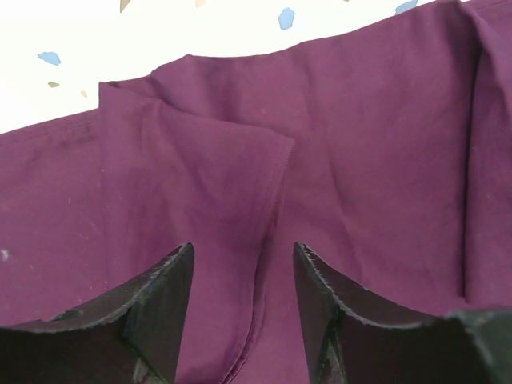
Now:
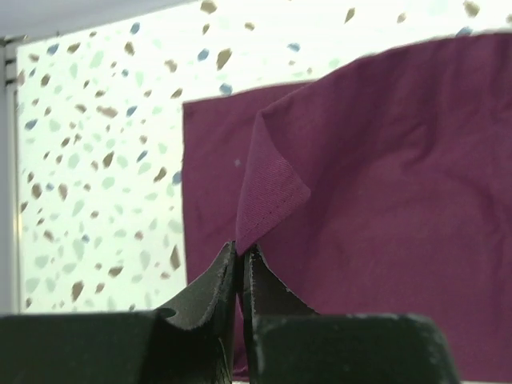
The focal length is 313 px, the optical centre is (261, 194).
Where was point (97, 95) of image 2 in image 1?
out of view
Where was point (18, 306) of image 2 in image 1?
out of view
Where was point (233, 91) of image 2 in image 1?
out of view
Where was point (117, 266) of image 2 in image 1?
out of view
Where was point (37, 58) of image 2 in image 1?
out of view
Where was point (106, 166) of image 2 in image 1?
out of view
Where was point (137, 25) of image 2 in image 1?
out of view
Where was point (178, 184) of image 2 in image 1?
out of view
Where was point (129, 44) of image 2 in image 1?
out of view
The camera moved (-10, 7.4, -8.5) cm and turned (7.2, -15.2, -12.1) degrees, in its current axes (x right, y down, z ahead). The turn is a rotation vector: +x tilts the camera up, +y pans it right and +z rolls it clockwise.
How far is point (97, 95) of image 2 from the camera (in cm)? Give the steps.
Same point in image 1: out of view, so can't triangulate
Estimated depth ≈ 38.7 cm
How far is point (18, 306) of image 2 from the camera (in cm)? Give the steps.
Same point in image 1: out of view, so can't triangulate
Estimated depth ≈ 39.5 cm
